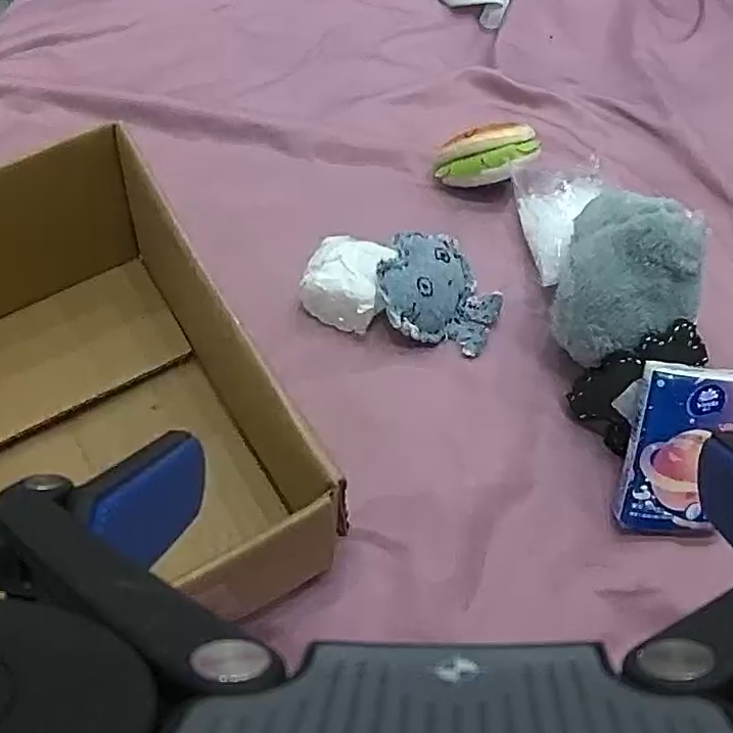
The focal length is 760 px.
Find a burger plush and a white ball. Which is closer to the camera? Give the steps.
Burger plush: at (484, 153), depth ≈ 41.8 cm
White ball: at (342, 280), depth ≈ 36.1 cm
Comparison: 36.1 < 41.8
Closer to the camera: white ball
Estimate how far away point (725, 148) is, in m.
0.506
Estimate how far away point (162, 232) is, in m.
0.301
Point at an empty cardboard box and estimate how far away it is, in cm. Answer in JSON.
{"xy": [74, 350], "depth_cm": 33.3}
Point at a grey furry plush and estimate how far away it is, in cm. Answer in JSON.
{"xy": [625, 278], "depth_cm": 32.5}
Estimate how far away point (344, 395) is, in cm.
35.0
